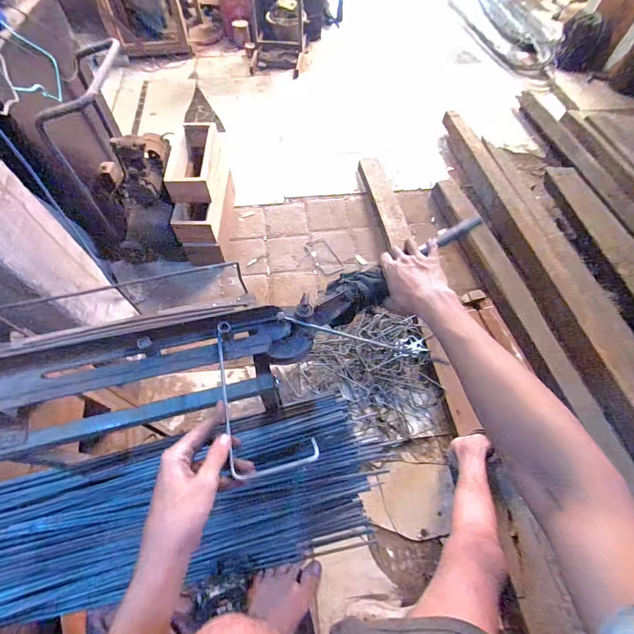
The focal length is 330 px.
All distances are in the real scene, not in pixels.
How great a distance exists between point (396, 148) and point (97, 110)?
5.510 ft

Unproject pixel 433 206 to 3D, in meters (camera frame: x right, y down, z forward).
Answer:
(0.599, -0.570, 1.709)

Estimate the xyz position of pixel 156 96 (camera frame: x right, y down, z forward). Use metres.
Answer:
(-1.035, -1.424, 2.140)

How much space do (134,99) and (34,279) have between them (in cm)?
194.0

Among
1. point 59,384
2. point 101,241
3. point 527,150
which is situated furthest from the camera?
point 527,150

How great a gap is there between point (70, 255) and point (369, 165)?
1415 mm

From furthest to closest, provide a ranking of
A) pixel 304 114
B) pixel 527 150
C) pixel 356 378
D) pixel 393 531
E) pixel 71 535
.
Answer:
pixel 304 114
pixel 527 150
pixel 356 378
pixel 393 531
pixel 71 535

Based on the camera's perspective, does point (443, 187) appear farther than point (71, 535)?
Yes

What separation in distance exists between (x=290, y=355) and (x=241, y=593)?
36.0cm

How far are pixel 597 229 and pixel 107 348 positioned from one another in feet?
7.443

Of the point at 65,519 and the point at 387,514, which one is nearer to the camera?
the point at 65,519

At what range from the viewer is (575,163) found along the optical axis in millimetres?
1884

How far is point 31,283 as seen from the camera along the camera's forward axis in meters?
0.739

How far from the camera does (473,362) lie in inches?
14.22

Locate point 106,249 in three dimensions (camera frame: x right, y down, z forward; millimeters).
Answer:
(-862, -277, 1357)

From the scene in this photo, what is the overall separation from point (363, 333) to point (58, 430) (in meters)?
0.975

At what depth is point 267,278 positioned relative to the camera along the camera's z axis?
1456mm

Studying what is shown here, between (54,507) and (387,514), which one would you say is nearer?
(54,507)

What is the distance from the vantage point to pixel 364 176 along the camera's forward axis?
171.4 centimetres

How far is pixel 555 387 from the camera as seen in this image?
127.7cm

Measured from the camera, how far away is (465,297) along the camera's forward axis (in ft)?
4.641

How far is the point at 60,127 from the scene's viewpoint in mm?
1171

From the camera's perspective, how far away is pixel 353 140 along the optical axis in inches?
90.56
